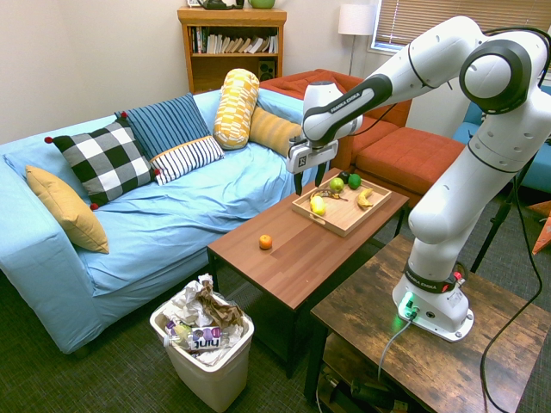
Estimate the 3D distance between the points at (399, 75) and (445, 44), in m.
0.100
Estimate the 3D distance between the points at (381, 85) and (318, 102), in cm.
23.6
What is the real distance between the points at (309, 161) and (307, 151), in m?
0.037
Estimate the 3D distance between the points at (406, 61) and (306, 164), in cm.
41.9
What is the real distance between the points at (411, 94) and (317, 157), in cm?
37.2
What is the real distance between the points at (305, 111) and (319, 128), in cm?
14.5
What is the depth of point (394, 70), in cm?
72.6
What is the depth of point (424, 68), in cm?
69.2
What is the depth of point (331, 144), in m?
1.091
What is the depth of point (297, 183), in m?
1.093
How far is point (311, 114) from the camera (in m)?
0.860
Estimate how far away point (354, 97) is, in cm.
77.5
